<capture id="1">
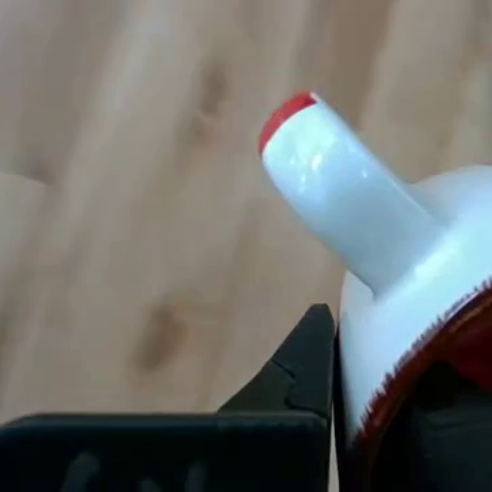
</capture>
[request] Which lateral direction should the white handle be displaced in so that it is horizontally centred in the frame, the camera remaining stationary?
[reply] left
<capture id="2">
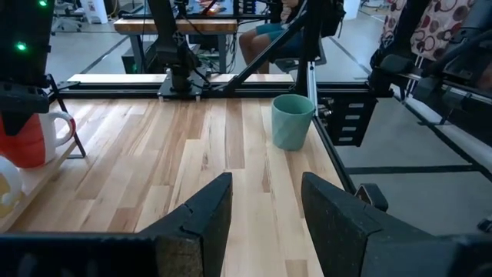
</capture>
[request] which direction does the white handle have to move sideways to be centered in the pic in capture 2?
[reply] right
